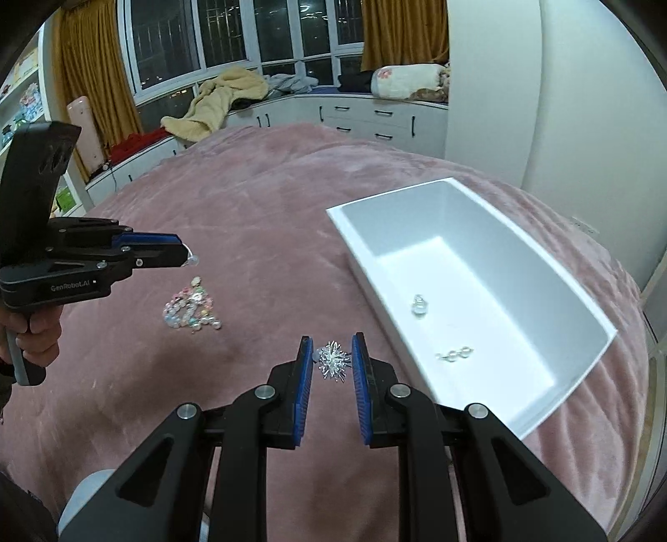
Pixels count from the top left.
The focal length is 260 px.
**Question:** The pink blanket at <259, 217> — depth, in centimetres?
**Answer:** 44.6 centimetres.

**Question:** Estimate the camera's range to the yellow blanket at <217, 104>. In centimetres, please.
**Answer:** 143.1 centimetres.

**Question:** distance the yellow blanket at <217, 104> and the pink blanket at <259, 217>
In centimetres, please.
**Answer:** 167.8 centimetres.

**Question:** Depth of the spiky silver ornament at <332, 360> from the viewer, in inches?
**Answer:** 4.6 inches.

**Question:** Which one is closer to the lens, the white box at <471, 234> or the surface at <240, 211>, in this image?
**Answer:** The white box at <471, 234>.

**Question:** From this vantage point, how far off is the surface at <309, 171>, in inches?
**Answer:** 21.5 inches.

